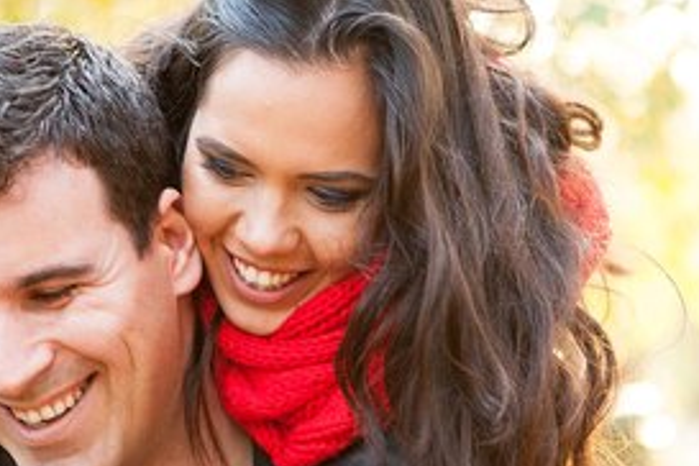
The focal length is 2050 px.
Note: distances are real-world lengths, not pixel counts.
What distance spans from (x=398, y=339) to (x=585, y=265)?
351 millimetres

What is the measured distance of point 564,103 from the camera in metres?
3.33

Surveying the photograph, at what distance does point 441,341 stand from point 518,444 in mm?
176

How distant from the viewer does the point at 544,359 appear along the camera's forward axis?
289 cm

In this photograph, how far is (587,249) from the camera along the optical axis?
3103 millimetres

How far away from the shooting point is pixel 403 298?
9.62ft

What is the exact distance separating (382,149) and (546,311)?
1.13ft

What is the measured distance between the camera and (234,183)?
3.05m

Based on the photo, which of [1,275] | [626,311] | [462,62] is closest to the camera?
[1,275]

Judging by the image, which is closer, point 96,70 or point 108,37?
point 96,70

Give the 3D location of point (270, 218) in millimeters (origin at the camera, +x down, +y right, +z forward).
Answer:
(-21, -116, 2987)

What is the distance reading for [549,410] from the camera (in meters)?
2.86

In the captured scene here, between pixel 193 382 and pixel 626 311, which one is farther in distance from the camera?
pixel 626 311

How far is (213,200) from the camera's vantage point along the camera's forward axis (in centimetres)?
301

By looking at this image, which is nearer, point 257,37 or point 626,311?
point 257,37

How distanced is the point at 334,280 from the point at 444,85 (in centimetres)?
33

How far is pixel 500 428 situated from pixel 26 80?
799 millimetres

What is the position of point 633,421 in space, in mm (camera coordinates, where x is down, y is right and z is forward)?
(404, 608, 4435)

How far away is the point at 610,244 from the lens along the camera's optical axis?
3.35 m

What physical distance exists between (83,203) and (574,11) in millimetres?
2426

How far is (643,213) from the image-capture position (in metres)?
7.13

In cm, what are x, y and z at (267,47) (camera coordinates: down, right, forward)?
(-28, -12, 308)

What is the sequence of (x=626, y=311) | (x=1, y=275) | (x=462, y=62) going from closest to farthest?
1. (x=1, y=275)
2. (x=462, y=62)
3. (x=626, y=311)
